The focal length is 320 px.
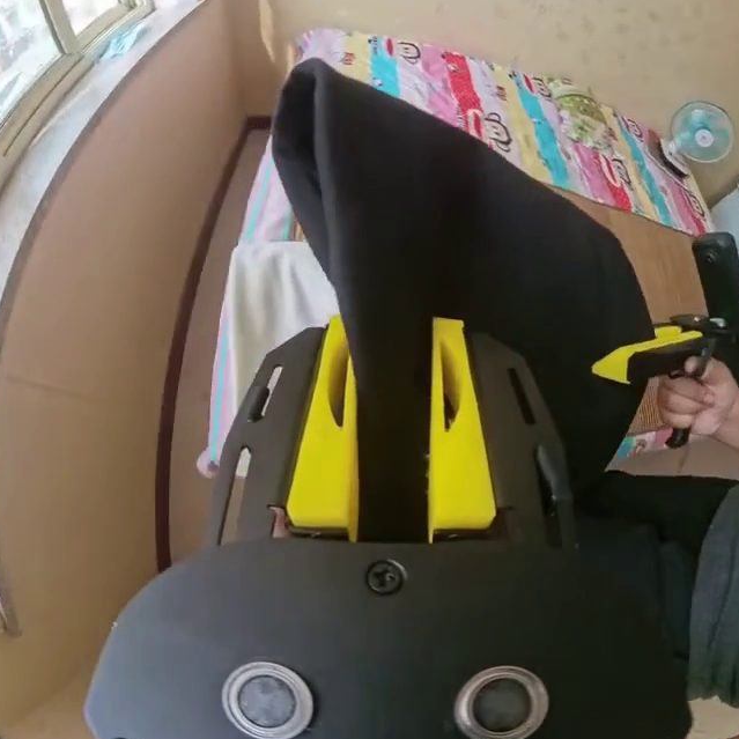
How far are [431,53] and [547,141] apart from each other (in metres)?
0.687

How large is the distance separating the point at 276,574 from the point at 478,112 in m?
1.412

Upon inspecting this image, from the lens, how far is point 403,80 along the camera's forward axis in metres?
0.940

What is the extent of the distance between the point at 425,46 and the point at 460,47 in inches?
7.30

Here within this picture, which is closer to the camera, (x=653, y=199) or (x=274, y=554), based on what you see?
(x=274, y=554)

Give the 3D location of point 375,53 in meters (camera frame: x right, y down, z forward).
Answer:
(-0.012, -1.323, 0.958)

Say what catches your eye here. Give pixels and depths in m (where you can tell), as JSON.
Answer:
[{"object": "colourful cartoon-print sheet", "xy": [546, 127], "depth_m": 0.978}, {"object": "black fleecy long pants", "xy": [442, 243]}]

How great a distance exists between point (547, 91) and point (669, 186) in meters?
0.838

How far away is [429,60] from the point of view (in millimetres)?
981

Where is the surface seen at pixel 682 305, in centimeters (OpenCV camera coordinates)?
(121.7, -20.3, 87.6)

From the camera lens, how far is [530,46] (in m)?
0.912

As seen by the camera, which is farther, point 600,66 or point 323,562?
point 600,66

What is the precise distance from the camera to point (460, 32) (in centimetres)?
92.4

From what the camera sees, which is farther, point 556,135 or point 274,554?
point 556,135

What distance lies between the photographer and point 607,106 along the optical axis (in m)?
1.110

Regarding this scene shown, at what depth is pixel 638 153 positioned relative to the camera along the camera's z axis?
106.6 centimetres

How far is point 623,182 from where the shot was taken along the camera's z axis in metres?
0.977

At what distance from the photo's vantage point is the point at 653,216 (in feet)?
3.160
